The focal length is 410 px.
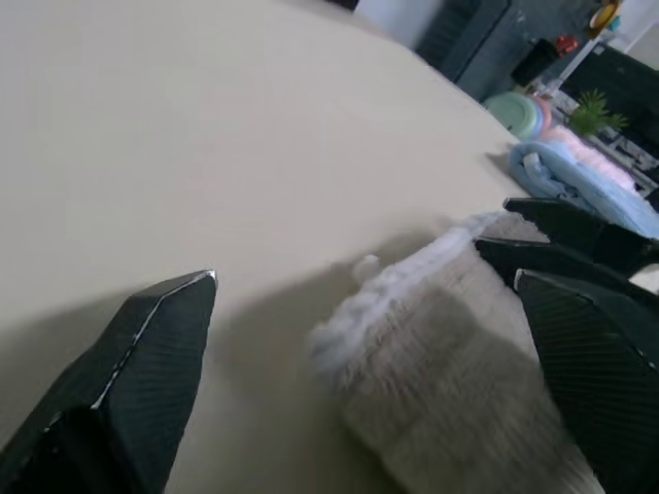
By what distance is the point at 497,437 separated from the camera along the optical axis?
0.288 feet

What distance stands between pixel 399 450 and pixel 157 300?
0.189ft

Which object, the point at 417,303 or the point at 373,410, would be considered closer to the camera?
the point at 373,410

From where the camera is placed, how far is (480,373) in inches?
3.97

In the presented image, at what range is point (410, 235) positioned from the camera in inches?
8.02

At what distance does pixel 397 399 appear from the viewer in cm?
8.8

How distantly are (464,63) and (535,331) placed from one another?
1.027 metres

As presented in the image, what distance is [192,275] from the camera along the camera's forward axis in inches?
3.61

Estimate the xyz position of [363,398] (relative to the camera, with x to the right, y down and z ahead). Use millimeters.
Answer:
(7, 33, 89)

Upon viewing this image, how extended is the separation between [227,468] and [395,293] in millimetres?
62

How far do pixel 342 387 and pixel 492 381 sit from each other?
0.125 ft

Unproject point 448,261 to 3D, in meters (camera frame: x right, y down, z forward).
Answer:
(0.042, 0.005, 0.146)

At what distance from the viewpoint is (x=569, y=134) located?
52.3 centimetres

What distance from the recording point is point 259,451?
0.086 metres

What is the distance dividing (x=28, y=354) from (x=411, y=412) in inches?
3.14

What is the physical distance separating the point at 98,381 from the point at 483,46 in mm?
1087

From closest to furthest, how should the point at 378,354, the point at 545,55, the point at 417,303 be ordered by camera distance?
the point at 378,354 → the point at 417,303 → the point at 545,55

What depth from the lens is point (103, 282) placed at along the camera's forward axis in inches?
3.97

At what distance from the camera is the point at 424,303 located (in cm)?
11.9

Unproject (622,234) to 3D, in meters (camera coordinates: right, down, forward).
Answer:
(0.143, -0.007, 0.196)

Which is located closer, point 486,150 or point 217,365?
point 217,365

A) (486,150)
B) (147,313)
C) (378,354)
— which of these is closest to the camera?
(147,313)

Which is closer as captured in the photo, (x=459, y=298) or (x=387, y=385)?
(x=387, y=385)
